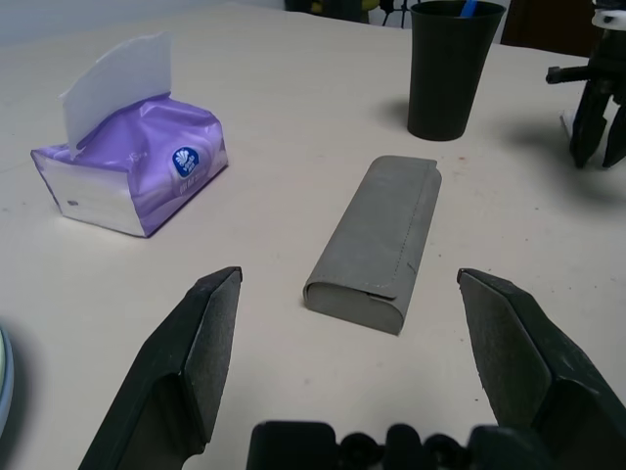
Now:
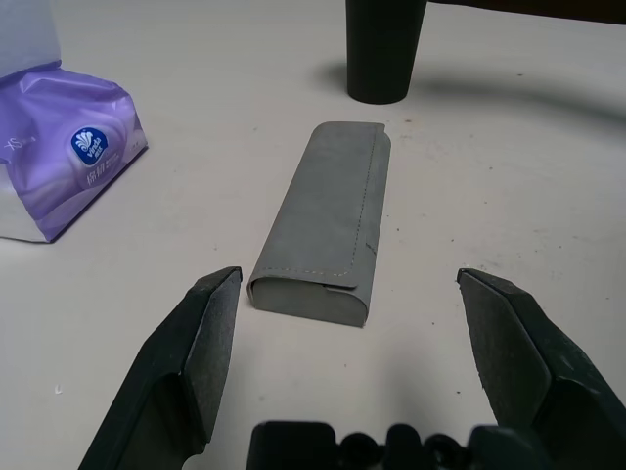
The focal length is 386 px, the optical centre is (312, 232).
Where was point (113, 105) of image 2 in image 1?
[206, 129]
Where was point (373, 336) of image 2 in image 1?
[409, 343]
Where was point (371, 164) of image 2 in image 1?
[420, 196]
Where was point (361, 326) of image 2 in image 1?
[396, 334]
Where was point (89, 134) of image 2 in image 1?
[186, 152]
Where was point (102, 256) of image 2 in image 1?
[186, 252]
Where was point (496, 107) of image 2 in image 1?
[550, 151]
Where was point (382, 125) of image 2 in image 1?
[435, 162]
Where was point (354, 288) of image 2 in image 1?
[393, 299]
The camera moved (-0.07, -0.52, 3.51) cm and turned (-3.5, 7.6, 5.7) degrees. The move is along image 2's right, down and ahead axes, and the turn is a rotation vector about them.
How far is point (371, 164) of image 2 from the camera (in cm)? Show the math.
In image 1: (420, 196)
Lens distortion: small
Corrected for the turn = (420, 196) rotated by (3.5, -7.6, -5.7) degrees = (362, 165)
Shift in x = 362 − 371 = -9 px, too small to triangulate
Estimated depth ≈ 23.5 cm
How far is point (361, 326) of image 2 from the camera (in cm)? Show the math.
In image 1: (396, 334)
Lens distortion: small
Corrected for the turn = (396, 334) rotated by (3.5, -7.6, -5.7) degrees = (351, 301)
Shift in y = 301 − 326 = -25 px
Pixels from centre = 301 − 232 = 69 px
Depth = (focal length × move down − pixels from centre × move ahead) ÷ shift = (386 × (-0.52) − 69 × 3.51) ÷ (-25) = (-200.72 − 242.19) ÷ (-25) = -442.91 ÷ (-25) = 17.7 cm
